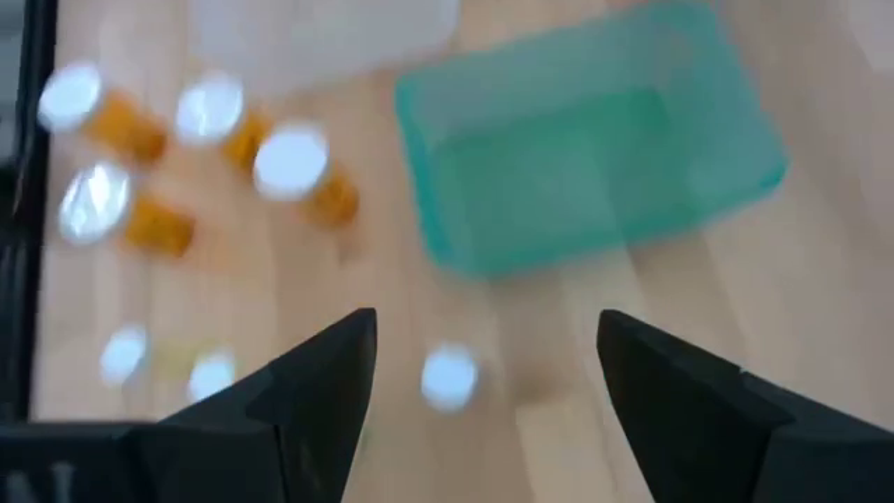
Within the frame, could more equal-width items be lined up side by side to the left of the white cap @ 294,154 than to its right?
Answer:
No
Would denying that the white cap @ 294,154 is to the right of the small bottle @ 85,106 be a mistake?
Answer:
Yes
Moving the small bottle @ 85,106 the greatest distance sideways to touch a side border, which border, right or left, would it touch?
Answer:
Right
